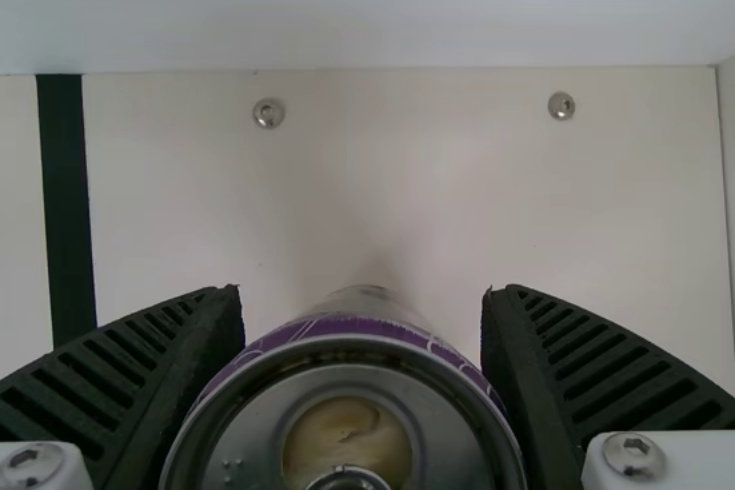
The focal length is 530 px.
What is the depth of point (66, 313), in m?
0.225
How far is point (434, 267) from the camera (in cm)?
24.5
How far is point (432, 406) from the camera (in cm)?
8.1
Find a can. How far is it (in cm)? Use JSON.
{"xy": [348, 482], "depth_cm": 7.6}
